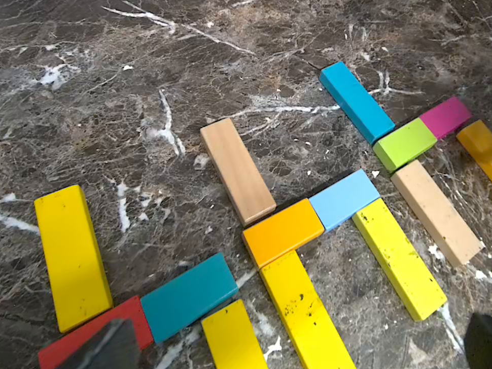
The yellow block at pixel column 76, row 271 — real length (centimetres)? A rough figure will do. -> 9 centimetres
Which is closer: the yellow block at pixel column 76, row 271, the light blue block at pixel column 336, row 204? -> the yellow block
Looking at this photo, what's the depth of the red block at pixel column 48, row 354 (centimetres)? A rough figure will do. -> 20 centimetres
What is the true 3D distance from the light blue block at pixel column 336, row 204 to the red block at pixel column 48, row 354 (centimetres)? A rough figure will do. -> 21 centimetres
